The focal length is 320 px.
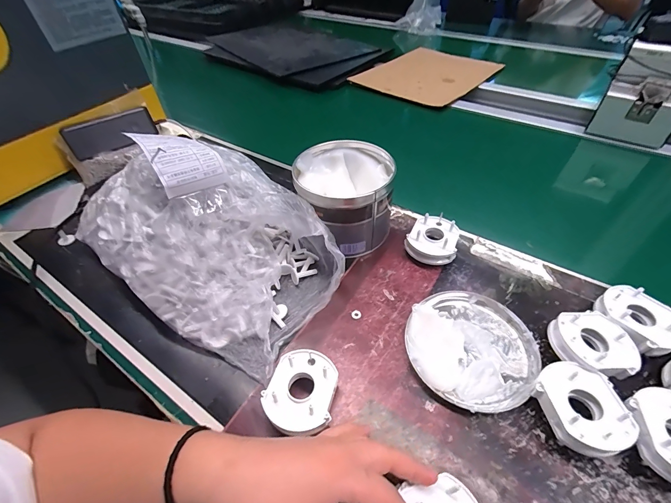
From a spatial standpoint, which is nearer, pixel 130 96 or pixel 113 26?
pixel 113 26

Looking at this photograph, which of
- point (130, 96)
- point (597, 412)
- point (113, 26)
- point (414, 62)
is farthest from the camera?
point (414, 62)

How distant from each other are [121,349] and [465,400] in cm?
36.4

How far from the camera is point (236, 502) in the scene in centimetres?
18.5

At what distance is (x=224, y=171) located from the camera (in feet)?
1.254

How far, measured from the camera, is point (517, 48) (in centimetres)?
130.5

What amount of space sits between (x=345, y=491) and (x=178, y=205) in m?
0.320

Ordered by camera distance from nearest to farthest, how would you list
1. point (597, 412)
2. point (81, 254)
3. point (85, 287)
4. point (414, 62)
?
point (597, 412) < point (85, 287) < point (81, 254) < point (414, 62)

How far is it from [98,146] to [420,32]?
1.138 metres

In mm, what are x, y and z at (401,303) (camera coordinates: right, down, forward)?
(78, 62, 379)

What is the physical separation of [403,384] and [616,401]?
0.574 ft

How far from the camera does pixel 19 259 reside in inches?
17.86

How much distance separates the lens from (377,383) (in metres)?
0.317

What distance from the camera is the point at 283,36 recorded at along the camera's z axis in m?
1.113

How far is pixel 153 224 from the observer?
0.356 meters

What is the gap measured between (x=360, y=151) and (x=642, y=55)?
1.841 feet

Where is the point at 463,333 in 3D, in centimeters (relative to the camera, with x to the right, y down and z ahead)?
(13.7, 8.8, 34.2)

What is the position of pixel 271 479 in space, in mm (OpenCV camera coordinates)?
(-38, 135, 190)

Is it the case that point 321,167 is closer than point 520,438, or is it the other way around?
point 520,438

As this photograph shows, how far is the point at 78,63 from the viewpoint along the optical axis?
0.517m

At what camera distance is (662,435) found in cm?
25.0

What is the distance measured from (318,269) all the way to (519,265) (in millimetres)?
258

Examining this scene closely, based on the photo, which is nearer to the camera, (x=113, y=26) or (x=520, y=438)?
(x=520, y=438)
